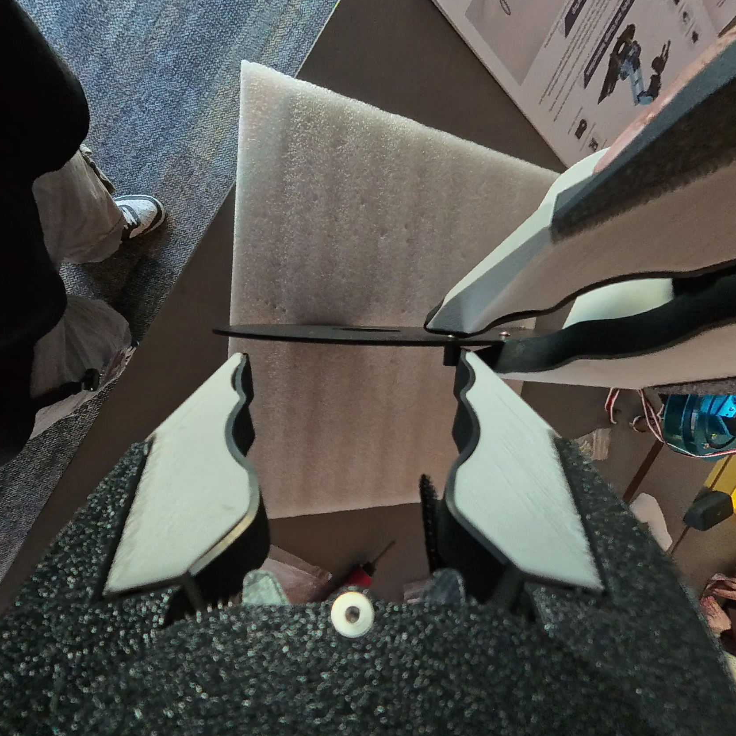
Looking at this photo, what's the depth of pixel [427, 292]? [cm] 30.3
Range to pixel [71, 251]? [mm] 459
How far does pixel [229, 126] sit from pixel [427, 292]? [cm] 118.6
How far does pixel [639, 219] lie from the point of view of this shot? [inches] 3.3
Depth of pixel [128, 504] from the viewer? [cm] 6.9
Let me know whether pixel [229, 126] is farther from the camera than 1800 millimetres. no
